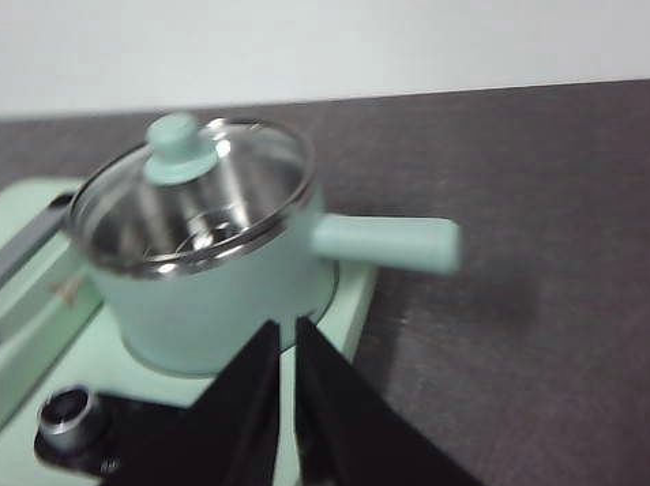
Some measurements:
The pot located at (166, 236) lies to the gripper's left.
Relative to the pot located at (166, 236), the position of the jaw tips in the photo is lower.
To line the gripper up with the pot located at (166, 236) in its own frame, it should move 80 mm to the left and 105 mm down.
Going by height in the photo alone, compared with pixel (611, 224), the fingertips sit lower.
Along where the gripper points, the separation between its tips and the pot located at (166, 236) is 270 mm.
